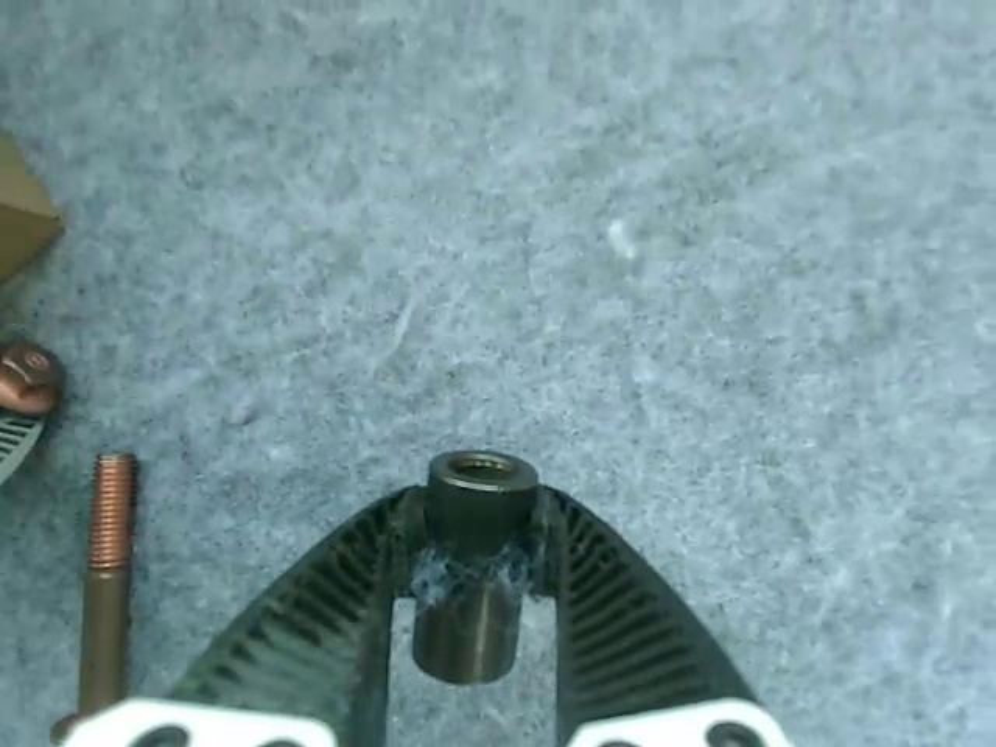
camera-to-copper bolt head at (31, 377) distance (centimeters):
18
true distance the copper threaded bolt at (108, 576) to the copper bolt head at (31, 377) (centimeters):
5
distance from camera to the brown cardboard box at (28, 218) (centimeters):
17
